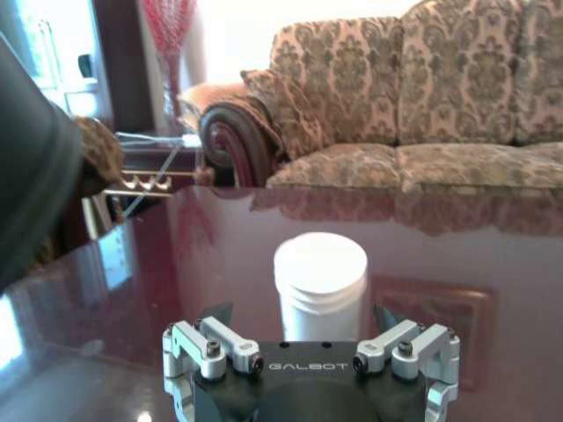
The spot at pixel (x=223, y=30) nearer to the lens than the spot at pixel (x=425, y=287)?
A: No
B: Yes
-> A
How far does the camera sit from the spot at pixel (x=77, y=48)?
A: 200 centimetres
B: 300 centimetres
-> A
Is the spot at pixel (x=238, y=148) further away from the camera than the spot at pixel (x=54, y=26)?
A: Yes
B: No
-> B
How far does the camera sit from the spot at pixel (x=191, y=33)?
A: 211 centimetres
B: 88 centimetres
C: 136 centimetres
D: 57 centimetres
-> A
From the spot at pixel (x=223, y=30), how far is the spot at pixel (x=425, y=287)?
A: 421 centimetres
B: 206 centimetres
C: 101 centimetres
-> B
